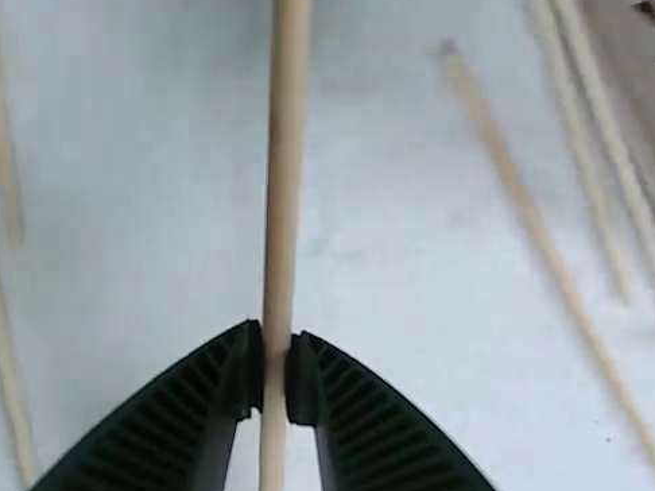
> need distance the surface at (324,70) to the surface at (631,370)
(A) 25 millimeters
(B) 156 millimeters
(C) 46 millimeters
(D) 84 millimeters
(B)
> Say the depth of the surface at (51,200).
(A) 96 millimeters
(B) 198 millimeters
(B)
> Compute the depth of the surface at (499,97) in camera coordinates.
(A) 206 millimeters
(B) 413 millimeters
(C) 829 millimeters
(A)
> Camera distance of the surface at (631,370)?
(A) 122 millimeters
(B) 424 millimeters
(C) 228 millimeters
(C)
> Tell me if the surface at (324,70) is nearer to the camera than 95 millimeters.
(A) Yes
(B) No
(B)
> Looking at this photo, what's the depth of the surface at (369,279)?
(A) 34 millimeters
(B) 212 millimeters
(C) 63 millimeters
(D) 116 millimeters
(B)
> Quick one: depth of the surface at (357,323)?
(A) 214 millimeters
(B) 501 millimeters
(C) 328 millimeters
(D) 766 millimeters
(A)
